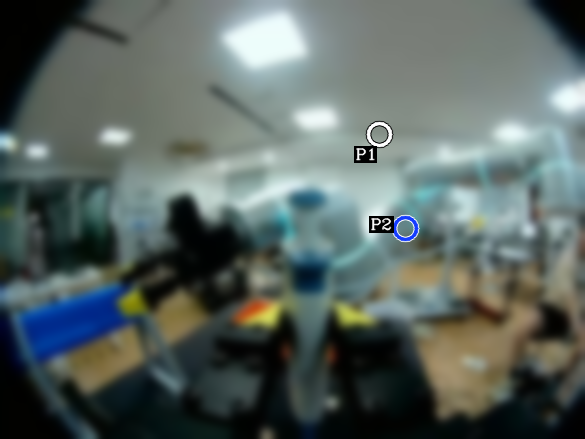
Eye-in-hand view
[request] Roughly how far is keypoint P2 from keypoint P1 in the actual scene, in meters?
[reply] 3.61 meters
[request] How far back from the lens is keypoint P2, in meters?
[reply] 0.35 meters
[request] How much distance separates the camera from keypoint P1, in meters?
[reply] 3.28 meters
